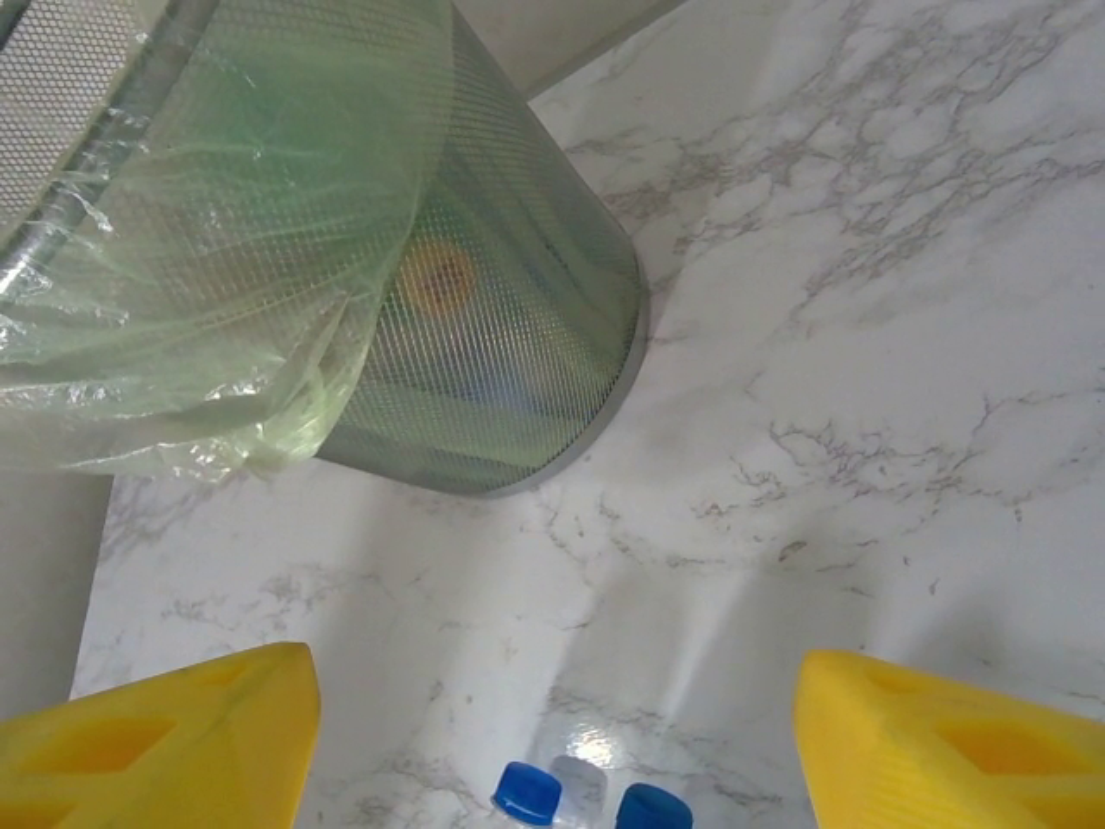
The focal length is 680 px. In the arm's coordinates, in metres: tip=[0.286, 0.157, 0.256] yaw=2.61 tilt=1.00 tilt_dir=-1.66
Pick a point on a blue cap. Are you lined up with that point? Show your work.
Blue cap: at (527, 793)
Spot straight below the gripper: (890, 718)
Offset right in the picture ≈ -0.157 m
Offset up in the picture ≈ -0.031 m
Picture right, in the arm's axes = (cos(yaw), sin(yaw)) = (cos(2.61), sin(2.61)) = (-0.862, 0.507)
Picture up, in the arm's axes = (-sin(yaw), cos(yaw)) = (-0.507, -0.862)
Move = offset right × picture right + offset up × picture up = -0.157 × (-0.862, 0.507) + (-0.031) × (-0.507, -0.862) = (0.151, -0.053) m
Goal = tip + move = (0.286, 0.157) + (0.151, -0.053) = (0.437, 0.104) m
Distance to move = √(0.151² + (-0.053)²) = 0.160 m
Lined up (within 0.02 m)? 0.160 ≥ 0.02, so no
